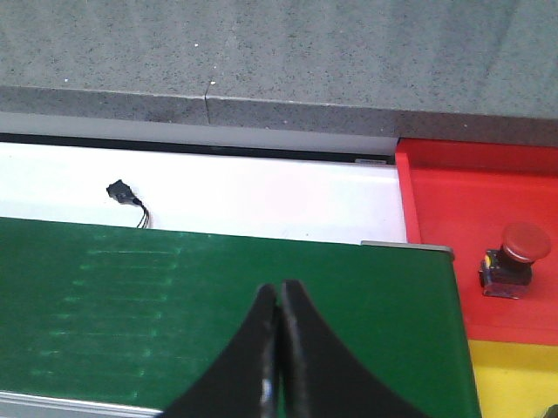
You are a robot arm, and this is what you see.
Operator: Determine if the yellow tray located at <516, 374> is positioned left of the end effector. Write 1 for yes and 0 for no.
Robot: 0
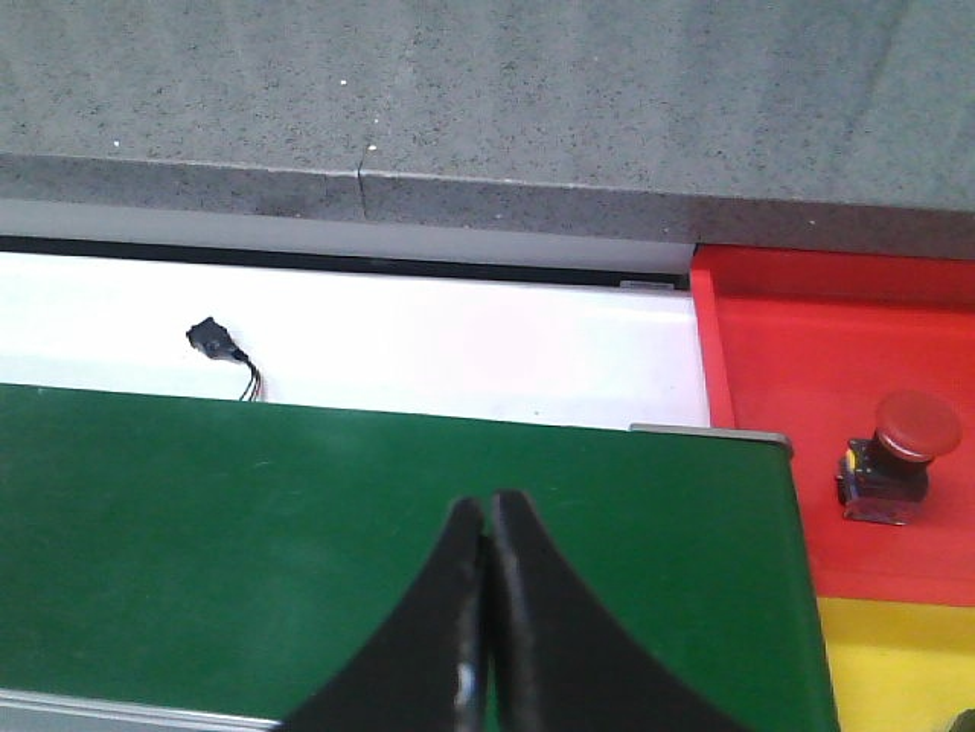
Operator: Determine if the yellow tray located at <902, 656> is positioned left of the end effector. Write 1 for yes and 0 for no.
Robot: 0
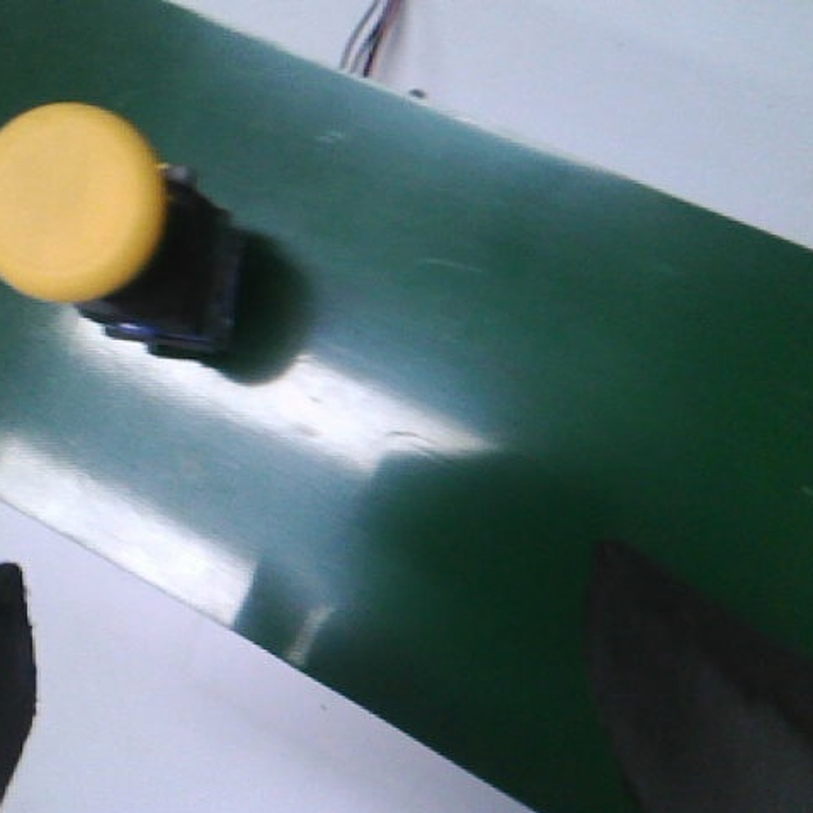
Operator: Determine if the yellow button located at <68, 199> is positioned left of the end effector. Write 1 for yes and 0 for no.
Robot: 1
